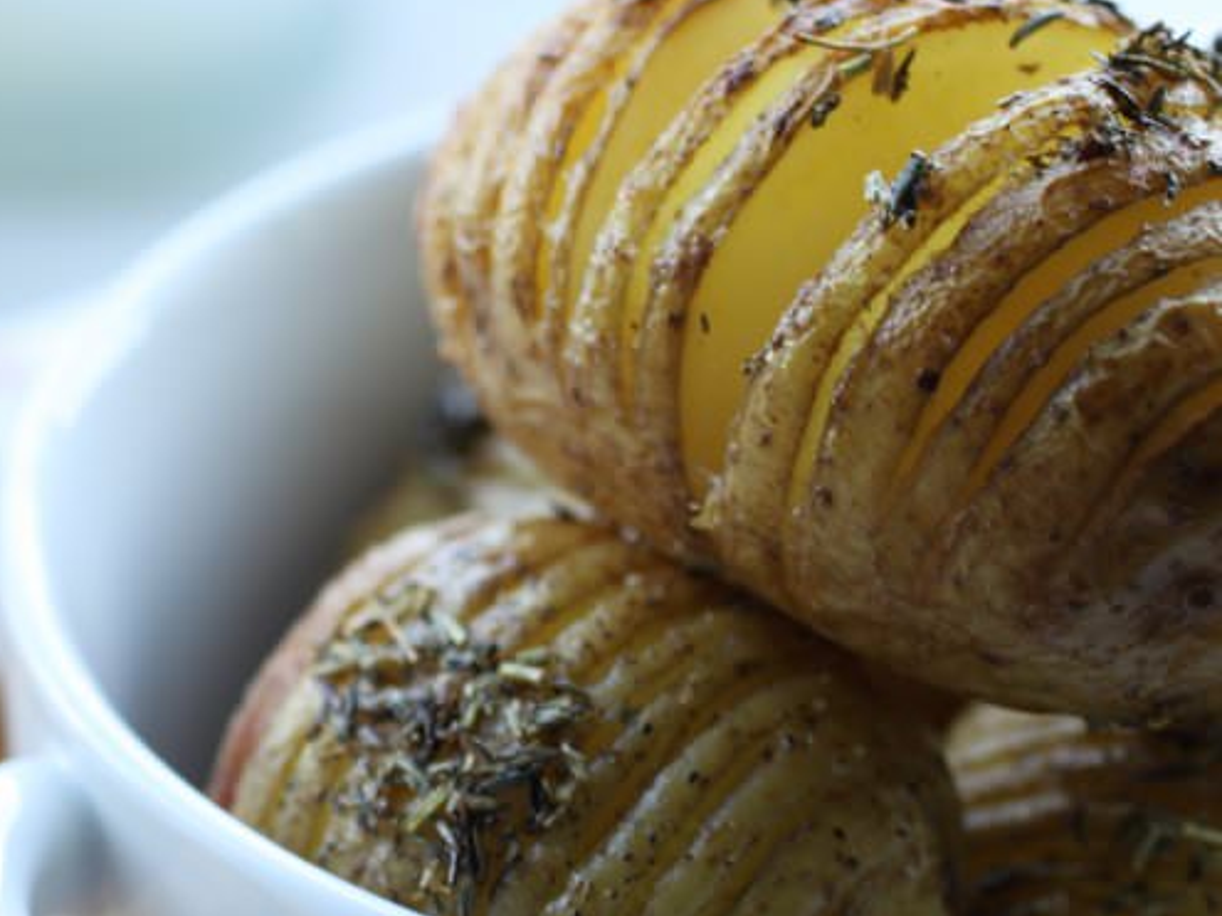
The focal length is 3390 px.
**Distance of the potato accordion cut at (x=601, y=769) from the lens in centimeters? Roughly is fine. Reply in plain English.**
About 30 cm from the camera.

